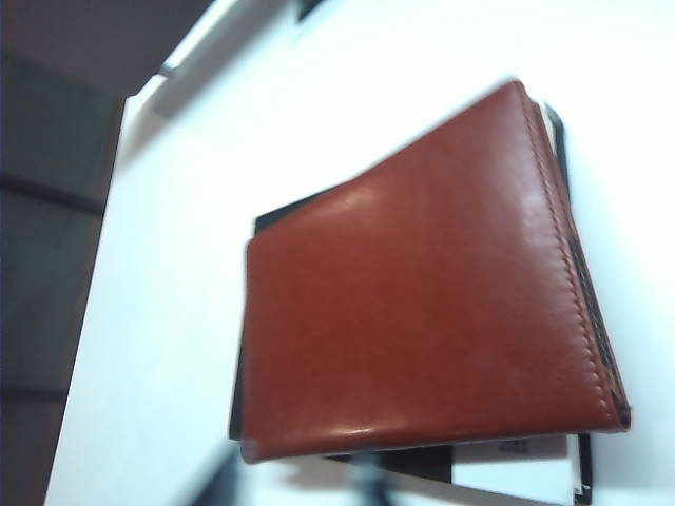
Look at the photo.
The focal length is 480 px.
[INFO] camera depth of the surface at (101, 18): 0.61 m
[INFO] depth reading for the black book seen at (417, 463): 0.23 m
[INFO] nearest to cam (the red book seen at (421, 316)|the surface at (286, 420)): The red book seen at (421, 316)
[INFO] viewer distance to the surface at (105, 247): 0.77 m
